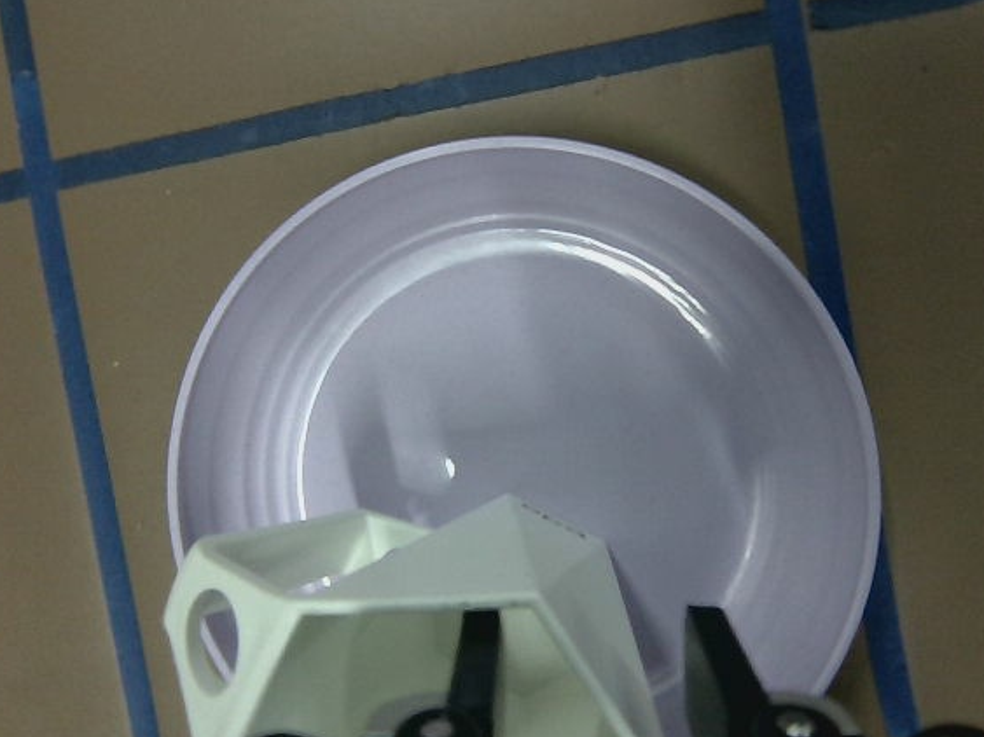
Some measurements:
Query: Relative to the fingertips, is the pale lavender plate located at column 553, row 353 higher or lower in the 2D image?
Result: Higher
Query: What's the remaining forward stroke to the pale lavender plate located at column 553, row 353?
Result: 8.4 centimetres
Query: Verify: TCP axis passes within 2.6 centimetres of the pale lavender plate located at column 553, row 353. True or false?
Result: False
